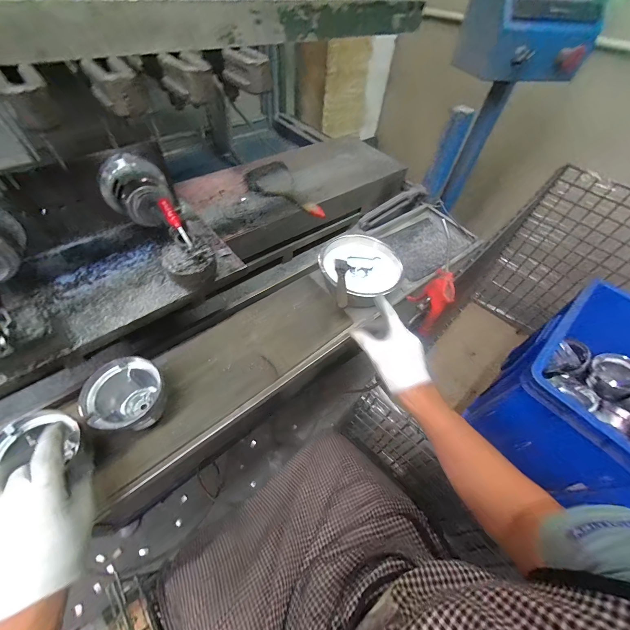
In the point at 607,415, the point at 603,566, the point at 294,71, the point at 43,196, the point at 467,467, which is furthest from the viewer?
the point at 294,71

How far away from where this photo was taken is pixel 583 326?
27.55 inches

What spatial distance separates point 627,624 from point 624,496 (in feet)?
1.344

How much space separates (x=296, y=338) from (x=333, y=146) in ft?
2.030

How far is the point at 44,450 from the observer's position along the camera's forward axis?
28.4 cm

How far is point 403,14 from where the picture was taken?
1.287ft

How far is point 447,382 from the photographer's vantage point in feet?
3.927

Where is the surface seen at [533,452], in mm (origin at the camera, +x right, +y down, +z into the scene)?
(419, 264, 536)

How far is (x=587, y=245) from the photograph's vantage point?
39.65 inches

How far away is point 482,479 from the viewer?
1.126 ft

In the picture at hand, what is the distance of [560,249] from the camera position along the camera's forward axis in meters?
1.073

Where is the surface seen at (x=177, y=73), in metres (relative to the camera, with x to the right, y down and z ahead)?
(-0.126, -0.220, 0.255)

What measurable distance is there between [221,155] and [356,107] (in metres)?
1.036

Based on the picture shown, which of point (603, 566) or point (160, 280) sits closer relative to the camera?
point (603, 566)

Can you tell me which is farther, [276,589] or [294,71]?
[294,71]

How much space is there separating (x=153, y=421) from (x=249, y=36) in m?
0.481

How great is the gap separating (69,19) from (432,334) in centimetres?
138.5

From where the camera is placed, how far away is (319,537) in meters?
0.498

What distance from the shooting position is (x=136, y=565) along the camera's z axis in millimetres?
881

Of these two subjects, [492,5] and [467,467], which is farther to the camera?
[492,5]

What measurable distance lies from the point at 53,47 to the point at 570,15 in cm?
85.2

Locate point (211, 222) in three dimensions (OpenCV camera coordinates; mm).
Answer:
(-211, -189, 571)

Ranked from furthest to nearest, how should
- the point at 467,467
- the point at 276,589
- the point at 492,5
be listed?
the point at 492,5, the point at 276,589, the point at 467,467
